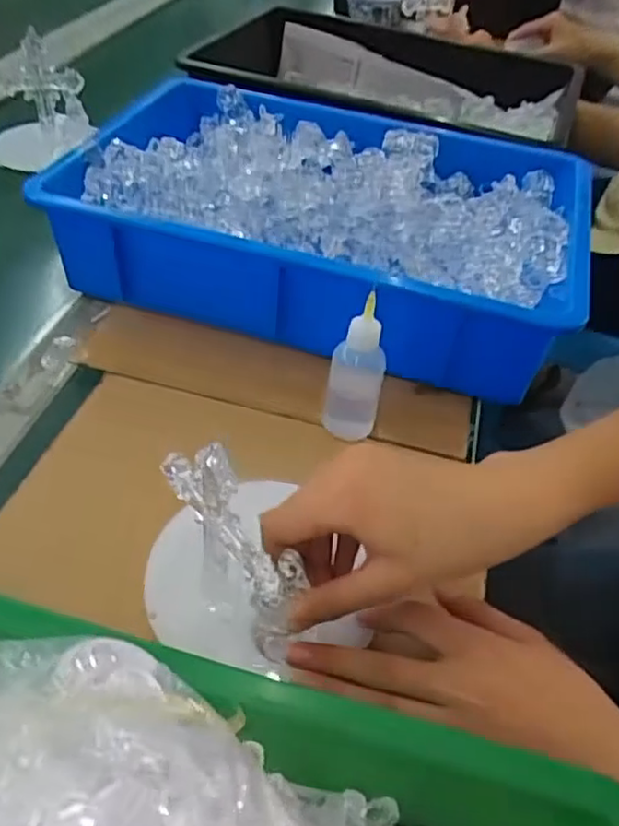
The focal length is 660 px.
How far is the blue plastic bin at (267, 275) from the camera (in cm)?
57.5
